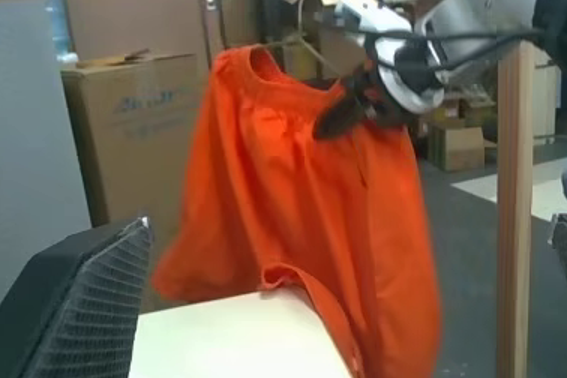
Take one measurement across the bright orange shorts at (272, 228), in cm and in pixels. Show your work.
True span ≈ 27.9 cm
Edges: (182, 203), (436, 275)
Span in pixels = √((436 − 182)² + (275 − 203)²) = 264 px
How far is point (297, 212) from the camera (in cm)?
57.2
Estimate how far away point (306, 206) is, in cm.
56.3
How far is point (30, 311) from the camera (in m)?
0.068
